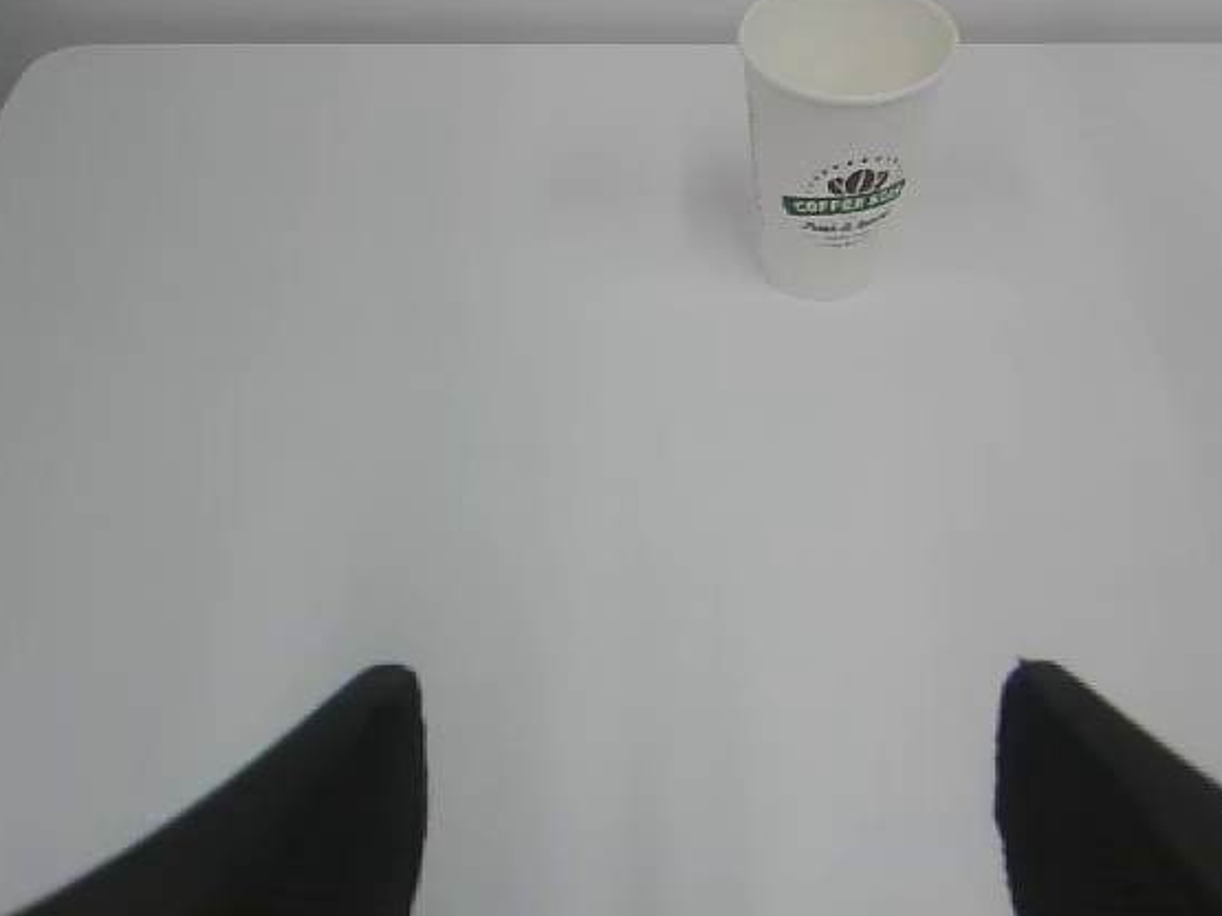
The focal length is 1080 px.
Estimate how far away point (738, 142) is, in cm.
60.2
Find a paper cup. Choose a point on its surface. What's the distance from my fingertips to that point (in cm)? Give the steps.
Where the fingertips would meet: pixel (713, 745), depth ≈ 12.0 cm
Paper cup: pixel (844, 131), depth ≈ 43.6 cm
Forward = object depth - fingertip depth = 43.6 - 12.0 = 31.6 cm
Right of the fingertips ≈ 5.8 cm
Down from the fingertips ≈ -16.4 cm
Distance = √(forward² + right² + down²) = √(31.6² + 5.8² + (-16.4)²) = 36.1 cm
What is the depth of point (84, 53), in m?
0.642
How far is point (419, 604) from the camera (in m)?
0.409
